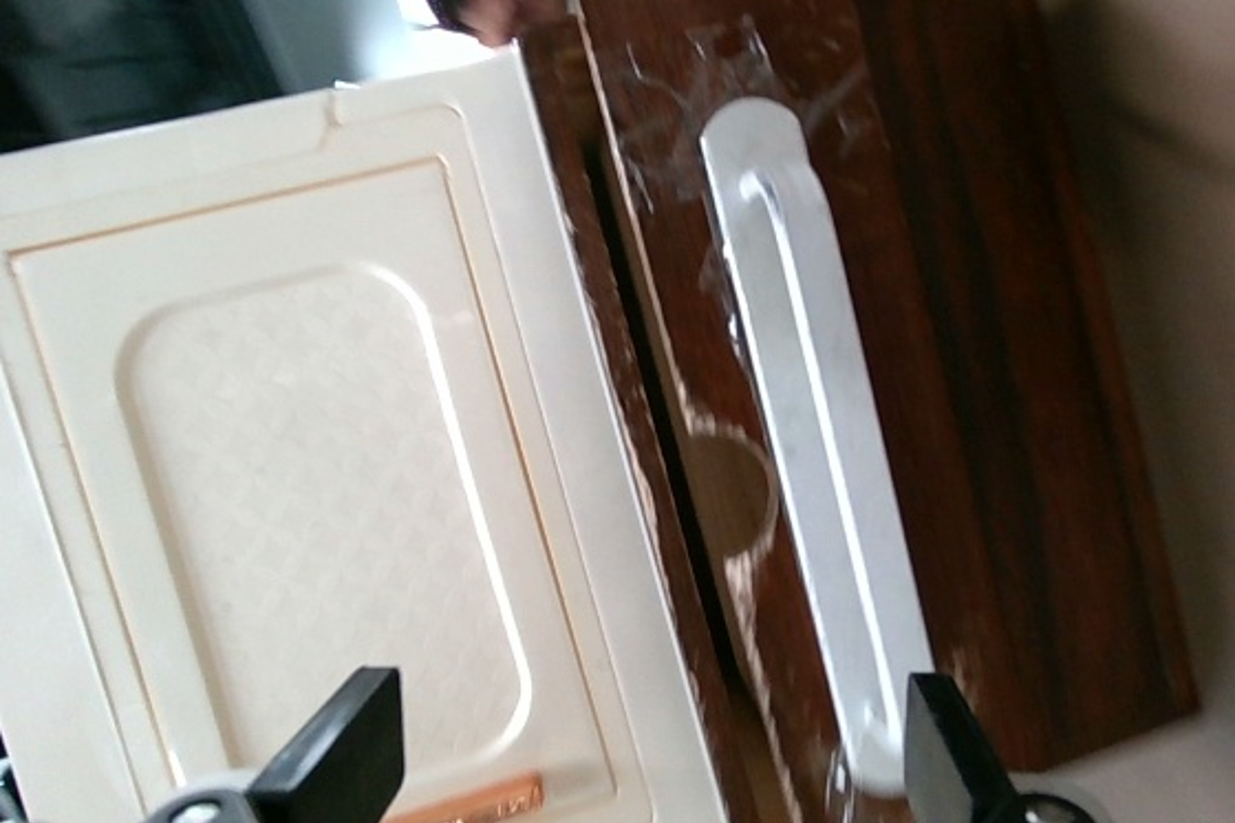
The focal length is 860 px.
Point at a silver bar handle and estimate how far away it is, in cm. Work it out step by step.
Location: (817, 442)
Opposite edges: (776, 457), (881, 432)
Size in the image = √((881 - 776)² + (457 - 432)²) = 108 px
Actual size ≈ 3.0 cm
Distance from the camera = focal length · actual size / size in the image = 860 · 3.0 / 108 = 23.9 cm
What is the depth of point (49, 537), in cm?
31.1
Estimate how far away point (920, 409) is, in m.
0.283
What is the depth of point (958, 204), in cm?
34.5
